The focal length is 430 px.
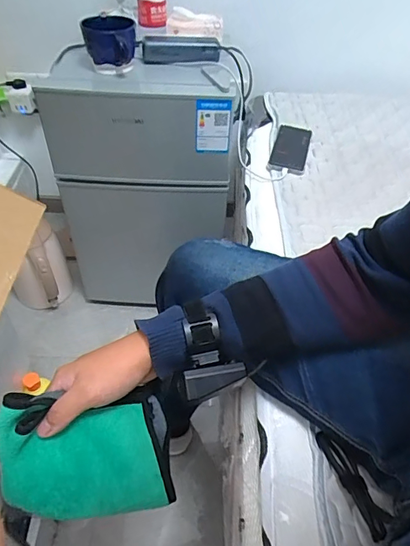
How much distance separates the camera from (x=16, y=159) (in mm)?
1413

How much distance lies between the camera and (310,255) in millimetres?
477

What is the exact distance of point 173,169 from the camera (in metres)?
1.048

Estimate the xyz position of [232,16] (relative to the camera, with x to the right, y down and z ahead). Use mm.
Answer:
(71, -654, 1087)

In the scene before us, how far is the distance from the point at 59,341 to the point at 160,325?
2.723ft

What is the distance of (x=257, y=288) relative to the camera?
46.4cm

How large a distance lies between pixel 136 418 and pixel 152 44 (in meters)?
0.789

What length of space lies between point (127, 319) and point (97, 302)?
10.9cm

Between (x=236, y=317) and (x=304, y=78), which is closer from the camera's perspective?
(x=236, y=317)

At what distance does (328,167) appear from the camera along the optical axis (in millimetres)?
916

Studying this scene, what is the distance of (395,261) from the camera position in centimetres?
41.2

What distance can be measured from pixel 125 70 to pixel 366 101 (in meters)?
0.641

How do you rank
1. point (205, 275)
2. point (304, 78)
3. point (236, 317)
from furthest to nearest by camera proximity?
1. point (304, 78)
2. point (205, 275)
3. point (236, 317)

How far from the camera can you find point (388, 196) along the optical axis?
0.869m

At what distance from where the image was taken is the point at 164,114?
861 mm

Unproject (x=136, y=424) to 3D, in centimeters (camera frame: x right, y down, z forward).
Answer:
(-7.1, 15.8, 44.5)

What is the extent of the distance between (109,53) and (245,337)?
0.673 metres

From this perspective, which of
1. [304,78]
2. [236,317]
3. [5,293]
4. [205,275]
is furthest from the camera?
[304,78]

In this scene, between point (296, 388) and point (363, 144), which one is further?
point (363, 144)

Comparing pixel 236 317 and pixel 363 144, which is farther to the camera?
pixel 363 144

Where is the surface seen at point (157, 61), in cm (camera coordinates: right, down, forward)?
(-10.2, -45.4, 91.5)

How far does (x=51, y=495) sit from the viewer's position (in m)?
0.422

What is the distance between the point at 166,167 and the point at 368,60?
60.5 centimetres
